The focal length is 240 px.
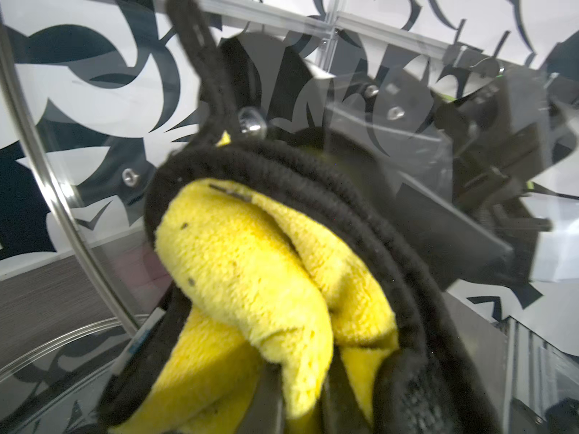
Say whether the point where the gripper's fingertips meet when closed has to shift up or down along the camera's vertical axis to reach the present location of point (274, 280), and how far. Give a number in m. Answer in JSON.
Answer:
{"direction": "up", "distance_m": 0.030}

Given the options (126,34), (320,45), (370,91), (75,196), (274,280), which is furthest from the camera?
(320,45)

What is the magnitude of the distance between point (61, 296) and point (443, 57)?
828 millimetres

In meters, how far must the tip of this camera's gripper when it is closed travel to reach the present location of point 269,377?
0.03

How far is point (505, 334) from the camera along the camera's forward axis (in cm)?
56.3

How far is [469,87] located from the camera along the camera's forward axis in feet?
1.61

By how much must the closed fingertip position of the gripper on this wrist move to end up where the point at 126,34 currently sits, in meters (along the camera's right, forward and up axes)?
(-0.255, 0.279, 0.311)

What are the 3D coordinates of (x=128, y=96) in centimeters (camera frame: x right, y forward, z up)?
(-27.6, 42.3, 19.6)

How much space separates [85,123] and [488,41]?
745 millimetres

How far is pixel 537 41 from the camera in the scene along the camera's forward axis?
1.337 ft

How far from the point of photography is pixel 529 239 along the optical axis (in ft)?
0.59

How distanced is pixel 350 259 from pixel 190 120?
550 mm

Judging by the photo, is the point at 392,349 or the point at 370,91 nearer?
the point at 392,349

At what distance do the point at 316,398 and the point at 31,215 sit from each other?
0.56 m

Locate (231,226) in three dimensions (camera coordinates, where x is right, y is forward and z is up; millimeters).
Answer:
(-18, 76, -2)

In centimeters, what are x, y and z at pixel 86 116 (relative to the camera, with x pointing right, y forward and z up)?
(-32.5, 39.8, 15.2)

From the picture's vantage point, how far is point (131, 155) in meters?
0.48

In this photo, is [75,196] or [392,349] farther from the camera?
[75,196]

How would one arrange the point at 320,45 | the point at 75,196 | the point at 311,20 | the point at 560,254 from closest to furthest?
the point at 560,254 → the point at 75,196 → the point at 311,20 → the point at 320,45

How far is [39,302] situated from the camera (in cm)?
39.8

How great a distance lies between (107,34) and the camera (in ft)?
1.19

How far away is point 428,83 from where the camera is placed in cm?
54.0

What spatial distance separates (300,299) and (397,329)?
0.03 metres

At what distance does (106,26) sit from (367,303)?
1.627 feet

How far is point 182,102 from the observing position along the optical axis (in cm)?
49.3

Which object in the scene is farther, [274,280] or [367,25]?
[367,25]

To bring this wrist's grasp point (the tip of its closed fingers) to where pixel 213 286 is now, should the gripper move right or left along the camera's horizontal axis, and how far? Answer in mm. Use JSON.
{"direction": "left", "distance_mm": 26}
